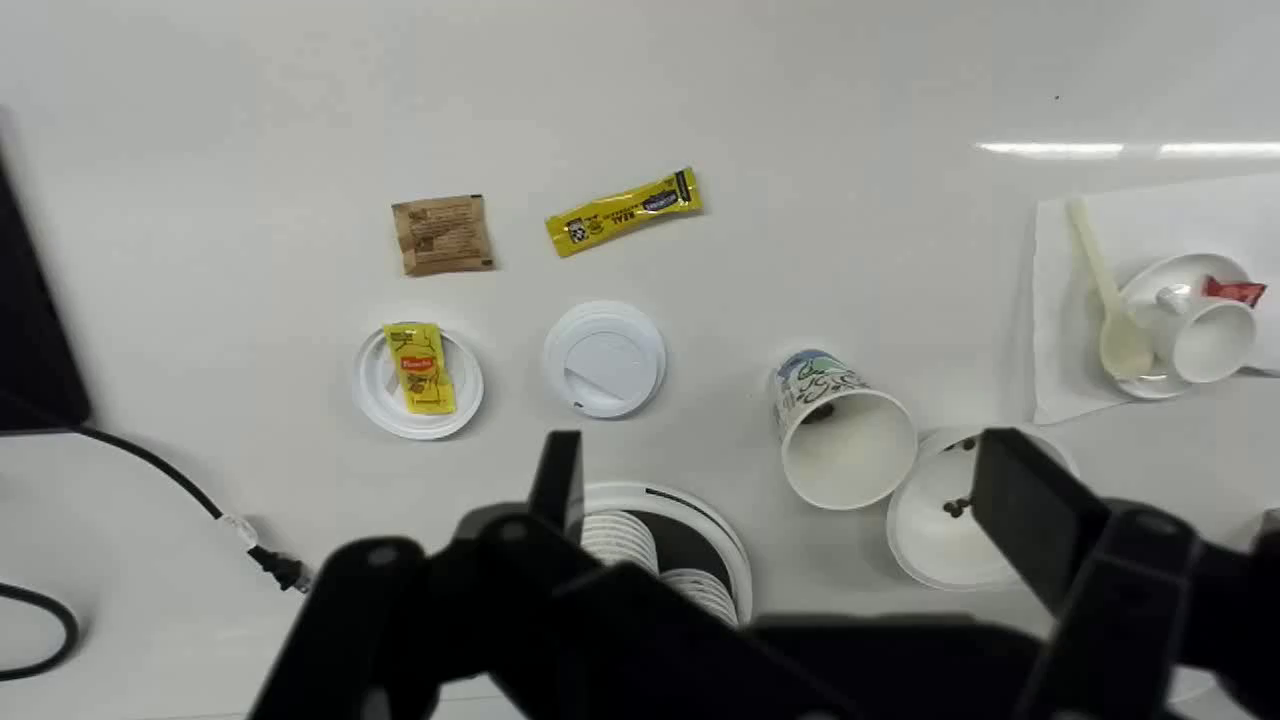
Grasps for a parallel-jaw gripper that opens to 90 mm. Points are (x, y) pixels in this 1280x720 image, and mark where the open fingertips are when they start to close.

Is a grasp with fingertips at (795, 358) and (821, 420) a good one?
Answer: Yes

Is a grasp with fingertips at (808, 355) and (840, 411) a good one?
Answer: Yes

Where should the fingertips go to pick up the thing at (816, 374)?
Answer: [[811, 347], [826, 416]]

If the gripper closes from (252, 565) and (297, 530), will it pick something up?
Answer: Yes

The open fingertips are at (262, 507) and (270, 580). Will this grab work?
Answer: Yes

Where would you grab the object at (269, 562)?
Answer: [[244, 552], [273, 523]]

